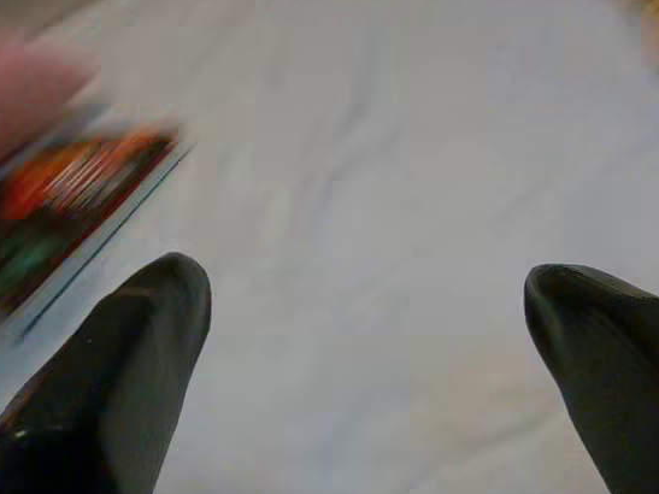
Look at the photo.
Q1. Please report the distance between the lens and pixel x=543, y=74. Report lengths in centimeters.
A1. 43.0 centimeters

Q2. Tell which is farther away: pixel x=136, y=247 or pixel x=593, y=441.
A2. Pixel x=136, y=247

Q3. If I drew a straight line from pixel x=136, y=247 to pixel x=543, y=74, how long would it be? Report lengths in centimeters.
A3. 37.1 centimeters

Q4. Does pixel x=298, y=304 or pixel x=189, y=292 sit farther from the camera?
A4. Pixel x=298, y=304

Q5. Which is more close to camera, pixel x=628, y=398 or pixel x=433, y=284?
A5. Pixel x=628, y=398

